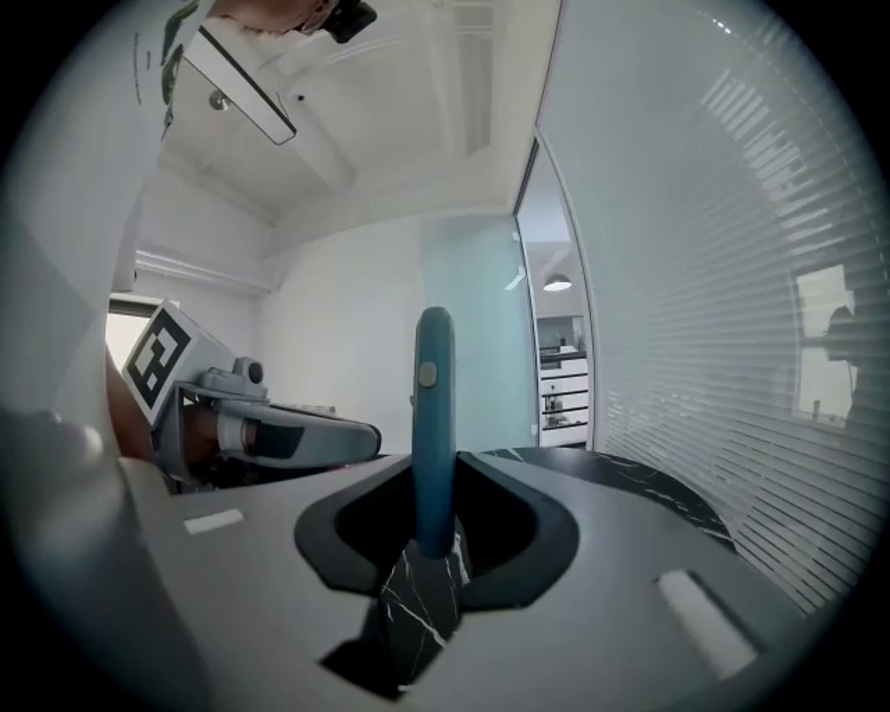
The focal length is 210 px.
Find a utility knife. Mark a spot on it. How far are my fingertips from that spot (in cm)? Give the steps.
Where the fingertips would meet: at (432, 449), depth: about 10.7 cm
Utility knife: at (434, 395), depth: about 8.9 cm
Forward = object depth - fingertip depth = 8.9 - 10.7 = -1.8 cm
Right of the fingertips: about 0.2 cm
Down from the fingertips: about -3.4 cm
Total distance = sqrt(forward^2 + right^2 + down^2) = sqrt((-1.8)^2 + 0.2^2 + (-3.4)^2) = 3.9 cm
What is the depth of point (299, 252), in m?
2.14
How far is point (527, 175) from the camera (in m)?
1.30
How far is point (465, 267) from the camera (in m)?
1.88
